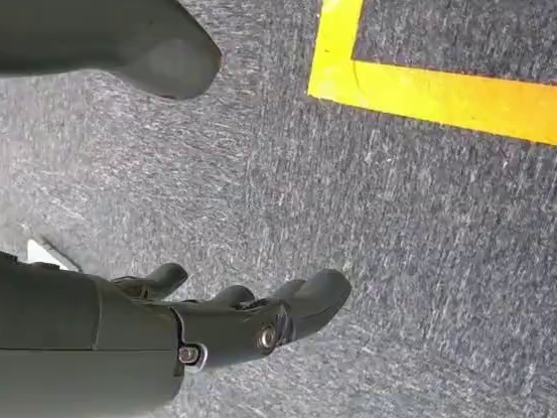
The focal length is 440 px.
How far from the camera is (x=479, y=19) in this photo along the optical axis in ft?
1.58

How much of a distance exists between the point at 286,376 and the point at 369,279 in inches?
9.52

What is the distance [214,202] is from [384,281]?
0.32 metres

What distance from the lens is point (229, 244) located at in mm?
751

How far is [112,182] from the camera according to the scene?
3.042 feet

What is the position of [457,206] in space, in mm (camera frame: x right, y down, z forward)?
(204, -2, 527)

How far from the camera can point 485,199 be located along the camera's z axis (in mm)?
508

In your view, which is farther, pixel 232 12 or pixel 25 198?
pixel 25 198

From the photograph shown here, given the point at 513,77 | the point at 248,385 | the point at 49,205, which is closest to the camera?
the point at 513,77

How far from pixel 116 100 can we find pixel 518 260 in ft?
2.46

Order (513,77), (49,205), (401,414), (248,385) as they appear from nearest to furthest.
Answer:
(513,77) < (401,414) < (248,385) < (49,205)

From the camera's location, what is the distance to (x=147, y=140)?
0.83 meters

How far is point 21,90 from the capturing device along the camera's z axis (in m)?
1.10

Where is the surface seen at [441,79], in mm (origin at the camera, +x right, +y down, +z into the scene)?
(180, -145, 513)

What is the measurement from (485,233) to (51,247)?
1074mm

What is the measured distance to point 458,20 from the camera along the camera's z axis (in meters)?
0.49

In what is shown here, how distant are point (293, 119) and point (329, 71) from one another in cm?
8.3

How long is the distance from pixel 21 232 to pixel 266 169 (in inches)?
38.11

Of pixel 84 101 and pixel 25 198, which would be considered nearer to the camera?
pixel 84 101

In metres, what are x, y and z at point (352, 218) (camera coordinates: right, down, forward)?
(0.097, 0.013, 0.606)

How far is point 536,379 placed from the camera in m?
0.51

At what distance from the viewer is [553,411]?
51.1 cm
